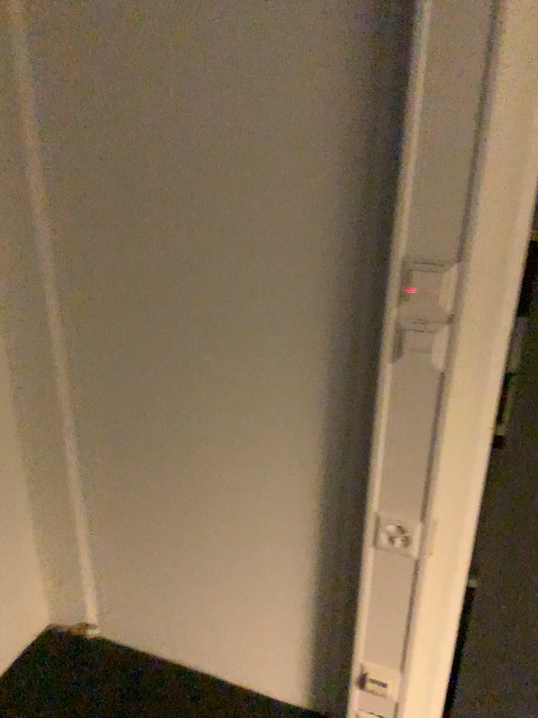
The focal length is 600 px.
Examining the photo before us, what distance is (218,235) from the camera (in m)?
1.18

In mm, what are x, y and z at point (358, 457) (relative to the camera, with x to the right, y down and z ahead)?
(184, 215, 1210)

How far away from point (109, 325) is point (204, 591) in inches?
28.8

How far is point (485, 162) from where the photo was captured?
0.94 metres

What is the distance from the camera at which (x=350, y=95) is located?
101cm

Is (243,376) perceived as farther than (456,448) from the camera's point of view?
Yes

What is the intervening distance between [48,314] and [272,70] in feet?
2.44

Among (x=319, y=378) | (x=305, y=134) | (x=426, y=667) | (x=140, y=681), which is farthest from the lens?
(x=140, y=681)

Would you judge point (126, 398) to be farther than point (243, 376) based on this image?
Yes

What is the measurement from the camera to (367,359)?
1.14 metres

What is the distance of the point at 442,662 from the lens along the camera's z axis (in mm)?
1375

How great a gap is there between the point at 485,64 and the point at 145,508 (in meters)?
1.20

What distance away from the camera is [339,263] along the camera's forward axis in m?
1.12

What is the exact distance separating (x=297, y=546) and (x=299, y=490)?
0.51ft

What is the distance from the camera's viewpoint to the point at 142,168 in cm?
118

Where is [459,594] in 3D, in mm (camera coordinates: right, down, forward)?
(424, 538, 1321)

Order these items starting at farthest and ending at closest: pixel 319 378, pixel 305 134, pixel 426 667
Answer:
pixel 426 667 > pixel 319 378 > pixel 305 134

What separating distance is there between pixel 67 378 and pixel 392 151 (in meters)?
0.91

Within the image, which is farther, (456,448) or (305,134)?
(456,448)

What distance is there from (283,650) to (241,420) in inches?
25.3

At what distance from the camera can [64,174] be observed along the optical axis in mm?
1248

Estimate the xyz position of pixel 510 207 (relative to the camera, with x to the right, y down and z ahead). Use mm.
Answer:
(389, -231, 960)

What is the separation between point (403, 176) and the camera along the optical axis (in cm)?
93
